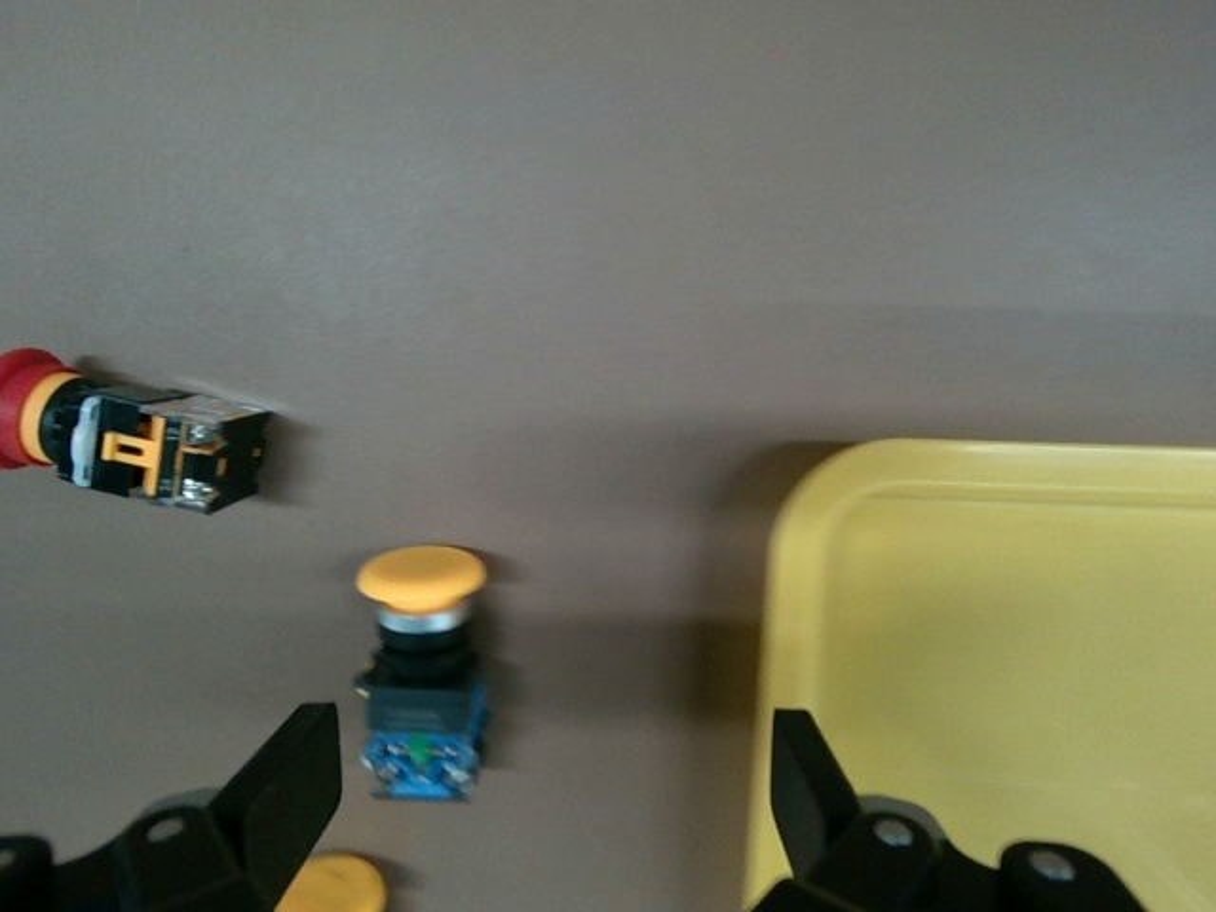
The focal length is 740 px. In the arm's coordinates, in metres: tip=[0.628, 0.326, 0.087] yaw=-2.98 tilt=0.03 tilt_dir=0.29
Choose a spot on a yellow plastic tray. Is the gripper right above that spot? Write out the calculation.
Yellow plastic tray: pixel (1009, 629)
Where the gripper would land: (587, 601)
Gap right in the picture ≈ 0.145 m
Gap up in the picture ≈ -0.011 m
Picture right, in the arm's axes = (cos(yaw), sin(yaw)) = (cos(-2.98), sin(-2.98)) = (-0.987, -0.161)
Picture up, in the arm's axes = (-sin(yaw), cos(yaw)) = (0.161, -0.987)
Move = gap right × picture right + gap up × picture up = 0.145 × (-0.987, -0.161) + (-0.011) × (0.161, -0.987) = (-0.145, -0.012) m
New position = tip + move = (0.628, 0.326) + (-0.145, -0.012) = (0.483, 0.314) m
Length of the move = √((-0.145)² + (-0.012)²) = 0.145 m
Lined up (within 0.02 m)? 0.145 ≥ 0.02, so no
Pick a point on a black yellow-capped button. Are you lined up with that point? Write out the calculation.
Black yellow-capped button: pixel (420, 669)
Where the gripper would land: (587, 601)
Gap right in the picture ≈ -0.051 m
Gap up in the picture ≈ -0.014 m
Picture right, in the arm's axes = (cos(yaw), sin(yaw)) = (cos(-2.98), sin(-2.98)) = (-0.987, -0.161)
Picture up, in the arm's axes = (-sin(yaw), cos(yaw)) = (0.161, -0.987)
Move = gap right × picture right + gap up × picture up = -0.051 × (-0.987, -0.161) + (-0.014) × (0.161, -0.987) = (0.048, 0.022) m
New position = tip + move = (0.628, 0.326) + (0.048, 0.022) = (0.676, 0.348) m
Length of the move = √(0.048² + 0.022²) = 0.053 m
Lined up (within 0.02 m)? 0.053 ≥ 0.02, so no
